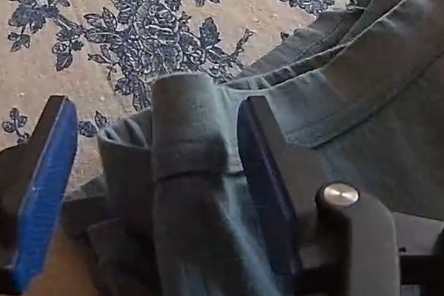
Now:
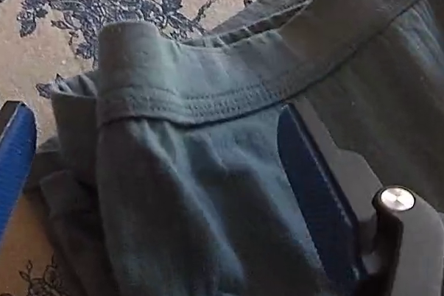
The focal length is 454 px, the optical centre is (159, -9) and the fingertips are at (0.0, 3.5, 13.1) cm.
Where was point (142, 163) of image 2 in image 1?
[197, 215]
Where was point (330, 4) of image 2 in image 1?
[372, 45]
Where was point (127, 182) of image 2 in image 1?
[182, 235]
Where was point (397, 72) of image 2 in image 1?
[436, 113]
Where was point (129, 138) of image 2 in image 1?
[185, 192]
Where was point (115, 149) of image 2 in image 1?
[170, 202]
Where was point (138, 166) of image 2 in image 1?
[194, 219]
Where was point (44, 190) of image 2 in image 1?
[91, 237]
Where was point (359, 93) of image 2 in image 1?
[400, 134]
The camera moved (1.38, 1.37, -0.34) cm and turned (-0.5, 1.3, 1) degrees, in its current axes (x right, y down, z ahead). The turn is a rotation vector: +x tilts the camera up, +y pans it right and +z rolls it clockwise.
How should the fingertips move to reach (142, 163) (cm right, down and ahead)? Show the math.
Match in image 1: (197, 215)
Lens distortion: too large to triangulate
Depth by eye ≈ 11.4 cm
Right of the camera ≈ -0.4 cm
Down from the camera ≈ 4.5 cm
Offset = (right, down, depth) − fingertips = (-0.4, 4.5, 11.4) − (0.0, 3.5, 13.1) = (-0.4, 1.0, -1.7) cm
Would closing now pinch that exact spot? yes
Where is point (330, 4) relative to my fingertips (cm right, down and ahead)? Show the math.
Match in image 1: (372, 45)
Lens distortion: too large to triangulate
Depth by eye ≈ 17.2 cm
Right of the camera ≈ 6.8 cm
Down from the camera ≈ 0.5 cm
Offset = (right, down, depth) − fingertips = (6.8, 0.5, 17.2) − (0.0, 3.5, 13.1) = (6.8, -3.0, 4.1) cm
Would closing now pinch that exact spot? no
